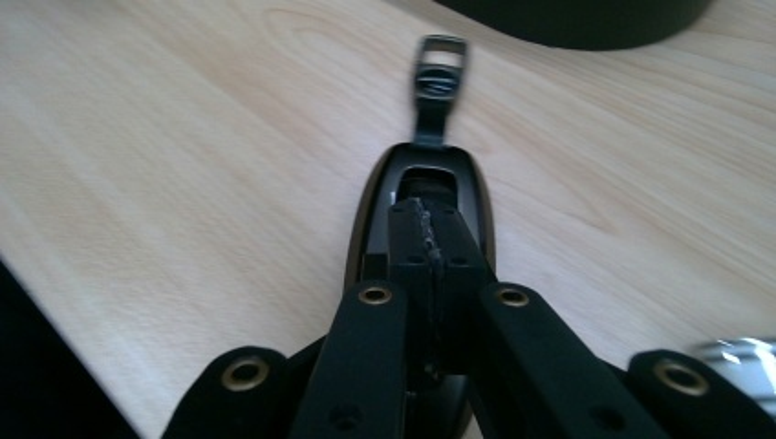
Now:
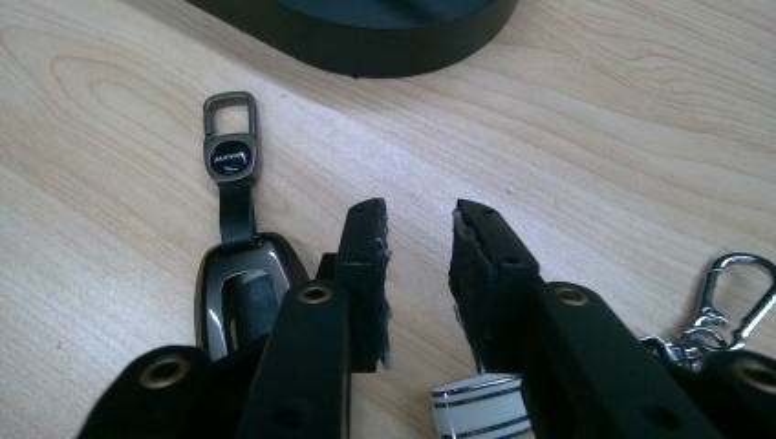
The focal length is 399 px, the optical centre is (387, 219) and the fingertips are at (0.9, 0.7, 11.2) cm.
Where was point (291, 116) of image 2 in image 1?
[488, 72]
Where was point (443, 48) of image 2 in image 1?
[641, 29]
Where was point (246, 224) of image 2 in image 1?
[438, 136]
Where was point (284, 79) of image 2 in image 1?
[479, 42]
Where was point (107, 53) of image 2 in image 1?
[313, 9]
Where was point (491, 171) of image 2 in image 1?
[707, 140]
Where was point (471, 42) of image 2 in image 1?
[667, 28]
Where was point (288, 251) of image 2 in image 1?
[475, 167]
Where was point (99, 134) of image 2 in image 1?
[300, 68]
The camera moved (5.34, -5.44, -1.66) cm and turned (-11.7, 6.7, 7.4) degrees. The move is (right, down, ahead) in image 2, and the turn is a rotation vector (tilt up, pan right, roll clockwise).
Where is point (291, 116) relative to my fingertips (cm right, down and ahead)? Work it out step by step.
Same point in image 1: (488, 72)
Lens distortion: small
Without the rotation = (488, 72) rotated by (11.7, -6.7, -7.4) degrees = (421, -35)
Shift in y = -35 - 116 = -151 px
Pixels from centre = -35 - 219 = -254 px
Depth = (focal length * move down - pixels from centre * move ahead) / shift = (399 * (-5.44) - (-254) * (-1.66)) / (-151) = (-2170.56 - 421.64) / (-151) = -2592.2 / (-151) = 17.2 cm
Right of the camera = (x - centre x) * depth / focal length = (291 - 387) * 17.2 / 399 = -4.1 cm
Down from the camera = (y - centre y) * depth / focal length = (116 - 219) * 17.2 / 399 = -4.4 cm
Offset = (right, down, depth) - fingertips = (-4.1, -4.4, 17.2) - (0.9, 0.7, 11.2) = (-5.0, -5.1, 6.0) cm
Between the fingers? no
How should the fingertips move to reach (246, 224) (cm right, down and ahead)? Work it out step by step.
Same point in image 1: (438, 136)
Lens distortion: small
Without the rotation = (438, 136) rotated by (11.7, -6.7, -7.4) degrees = (376, 44)
Shift in y = 44 - 224 = -180 px
Pixels from centre = 44 - 219 = -175 px
Depth = (focal length * move down - pixels from centre * move ahead) / shift = (399 * (-5.44) - (-175) * (-1.66)) / (-180) = (-2170.56 - 290.5) / (-180) = -2461.06 / (-180) = 13.7 cm
Right of the camera = (x - centre x) * depth / focal length = (246 - 387) * 13.7 / 399 = -4.8 cm
Down from the camera = (y - centre y) * depth / focal length = (224 - 219) * 13.7 / 399 = 0.2 cm
Offset = (right, down, depth) - fingertips = (-4.8, 0.2, 13.7) - (0.9, 0.7, 11.2) = (-5.7, -0.5, 2.5) cm
Between the fingers? no
